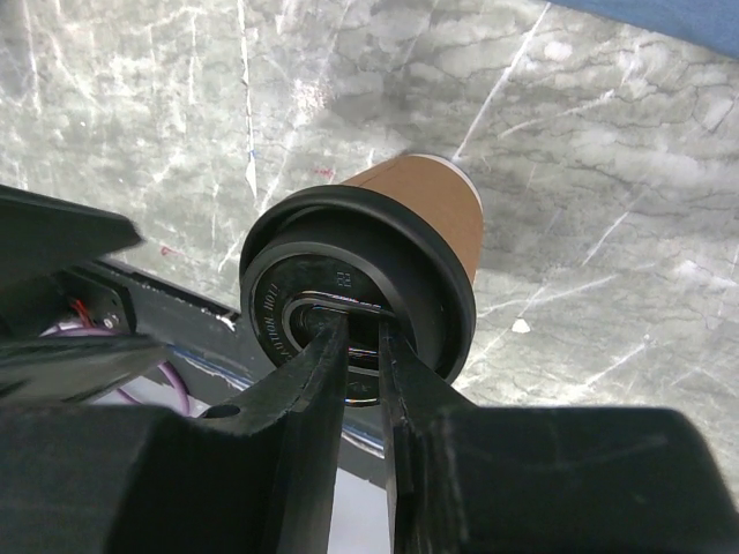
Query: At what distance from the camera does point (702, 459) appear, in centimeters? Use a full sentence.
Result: Seen from the camera, point (702, 459) lies at a depth of 3.1cm.
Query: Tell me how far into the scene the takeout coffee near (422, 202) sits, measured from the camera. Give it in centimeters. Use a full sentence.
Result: The estimated depth of the takeout coffee near (422, 202) from the camera is 15.5cm.
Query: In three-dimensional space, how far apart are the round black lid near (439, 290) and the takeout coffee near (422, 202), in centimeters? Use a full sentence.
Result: The round black lid near (439, 290) and the takeout coffee near (422, 202) are 3.3cm apart.
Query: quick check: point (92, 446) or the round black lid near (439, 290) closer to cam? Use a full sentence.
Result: Between point (92, 446) and the round black lid near (439, 290), the one closer to the camera is point (92, 446).
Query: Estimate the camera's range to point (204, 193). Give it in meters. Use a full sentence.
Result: Point (204, 193) sits 0.300m from the camera.
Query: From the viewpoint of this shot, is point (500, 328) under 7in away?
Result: Nope.
